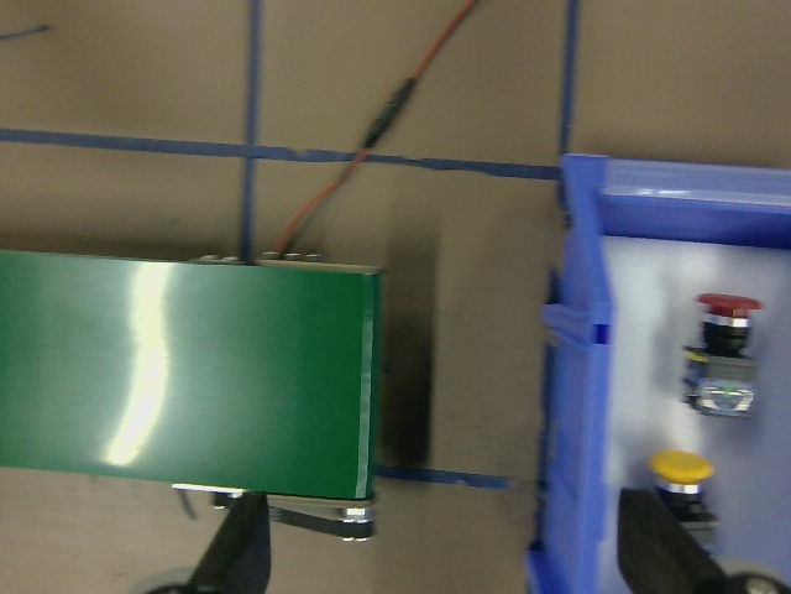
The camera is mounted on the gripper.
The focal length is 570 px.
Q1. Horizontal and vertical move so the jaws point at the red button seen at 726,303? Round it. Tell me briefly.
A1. Just 21 centimetres to the right and 3 centimetres up.

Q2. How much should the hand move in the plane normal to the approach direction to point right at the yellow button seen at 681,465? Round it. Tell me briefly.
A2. Move 18 centimetres to the right and 8 centimetres down.

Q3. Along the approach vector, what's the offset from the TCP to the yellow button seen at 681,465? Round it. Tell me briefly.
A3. Roughly 22 centimetres.

